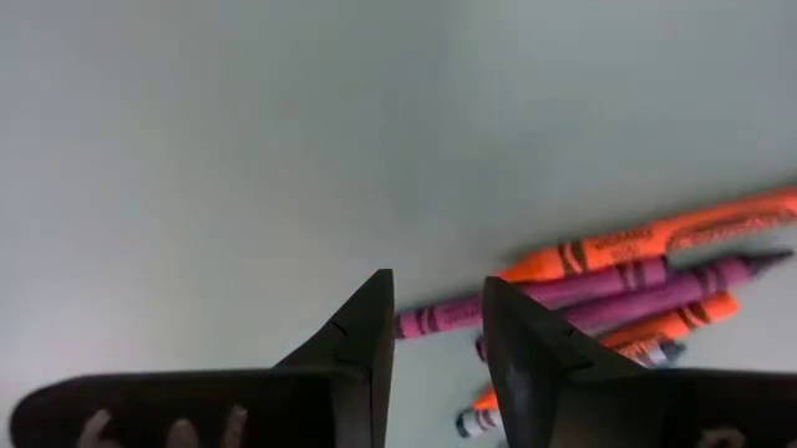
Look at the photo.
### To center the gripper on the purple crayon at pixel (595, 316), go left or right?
right

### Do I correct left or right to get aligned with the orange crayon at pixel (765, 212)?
From what I can see, right.

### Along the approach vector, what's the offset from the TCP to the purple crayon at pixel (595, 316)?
Roughly 0.8 cm ahead of the tips.

